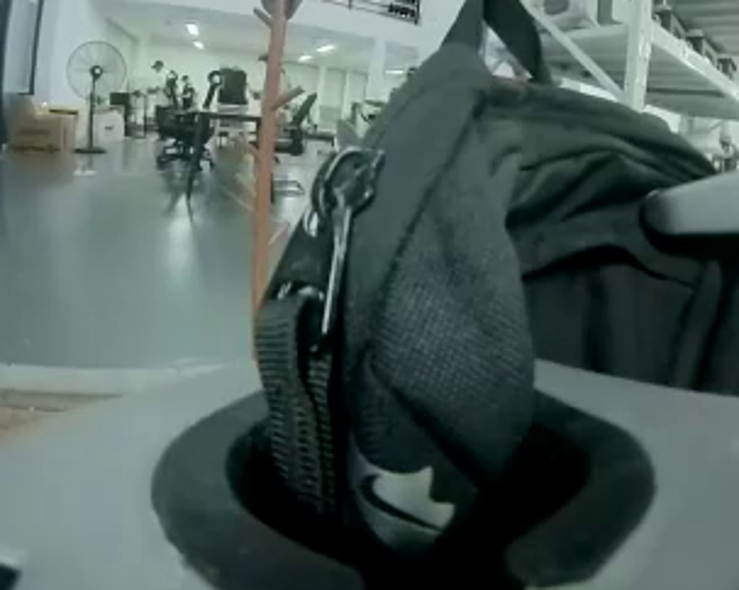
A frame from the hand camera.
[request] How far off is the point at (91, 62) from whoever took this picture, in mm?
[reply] Approximately 3348 mm.
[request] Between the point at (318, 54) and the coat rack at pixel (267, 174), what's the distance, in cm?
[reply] Approximately 602.3 cm.
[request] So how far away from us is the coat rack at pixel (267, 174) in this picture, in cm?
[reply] Approximately 74.8 cm.
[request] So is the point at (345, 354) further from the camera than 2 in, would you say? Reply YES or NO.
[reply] YES.
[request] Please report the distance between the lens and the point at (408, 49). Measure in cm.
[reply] Approximately 541.2 cm.
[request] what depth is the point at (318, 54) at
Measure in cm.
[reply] Approximately 536.5 cm.
